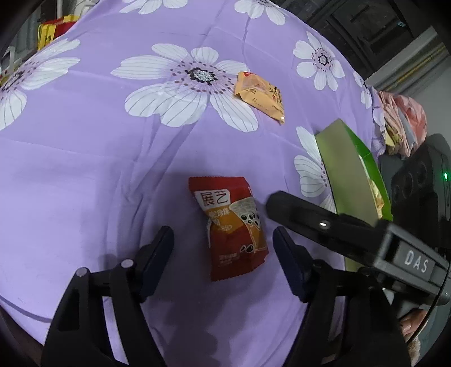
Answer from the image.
At what distance from the camera does the orange packet at pixel (257,92) appear? Report lengths in millimeters.

Approximately 223 mm

Quick question, how long is the red packet at pixel (237,242)? Report lengths in millimeters.

Approximately 80 mm

Nearer to camera: the red packet at pixel (237,242), or the purple flowered cloth at pixel (127,107)?

The red packet

Next, the distance between the orange packet at pixel (257,92) and the red packet at pixel (237,242). Report lengths in millimeters.

Approximately 206 mm

